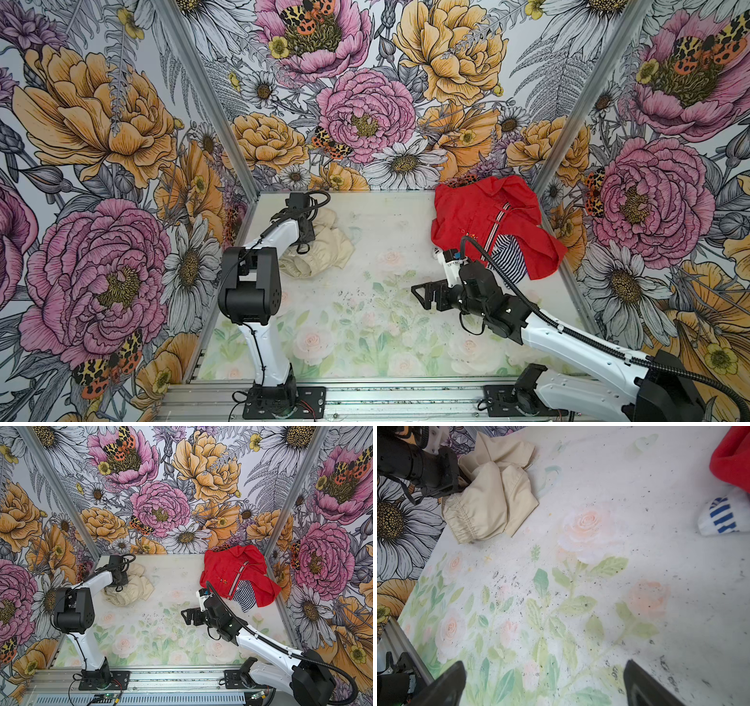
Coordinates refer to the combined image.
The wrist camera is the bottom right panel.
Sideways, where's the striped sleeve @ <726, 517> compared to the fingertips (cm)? right by 19.2
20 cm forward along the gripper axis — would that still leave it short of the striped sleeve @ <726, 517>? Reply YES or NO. NO
